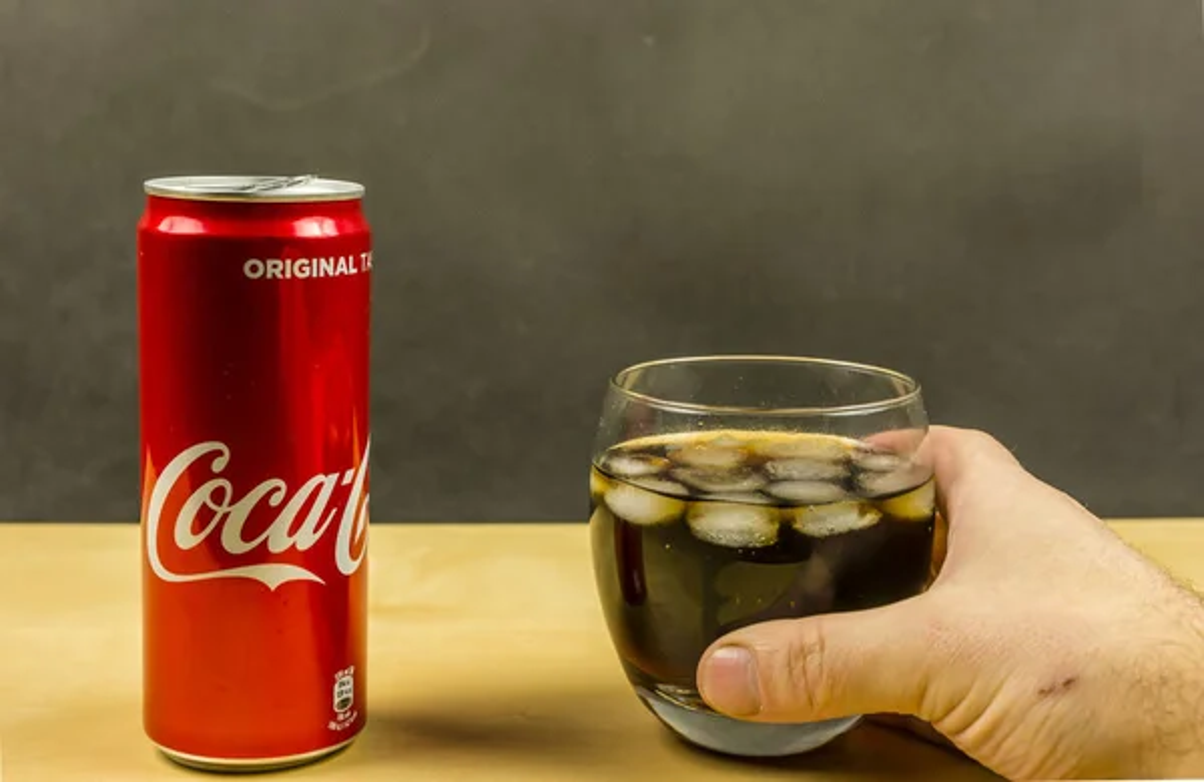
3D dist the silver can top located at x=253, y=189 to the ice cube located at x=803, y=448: 151 millimeters
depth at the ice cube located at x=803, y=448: 573 millimeters
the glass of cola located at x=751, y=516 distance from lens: 557 millimeters
